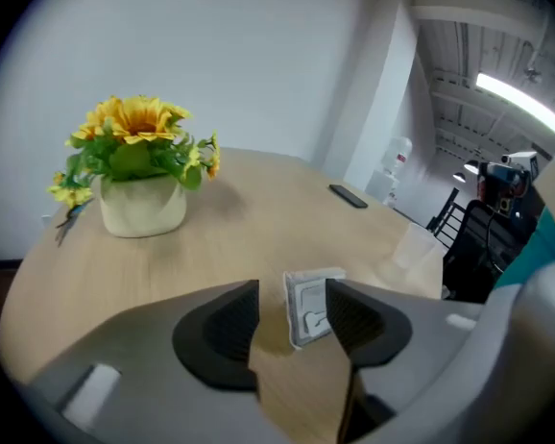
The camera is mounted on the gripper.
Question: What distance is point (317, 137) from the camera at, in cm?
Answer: ~95.6 centimetres

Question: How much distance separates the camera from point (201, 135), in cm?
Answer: ~62.2 centimetres

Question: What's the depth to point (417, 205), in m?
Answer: ~3.388 metres

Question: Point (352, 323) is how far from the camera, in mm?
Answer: ~69 millimetres

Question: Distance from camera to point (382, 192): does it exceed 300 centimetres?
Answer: no

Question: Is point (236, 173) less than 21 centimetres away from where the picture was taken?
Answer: no

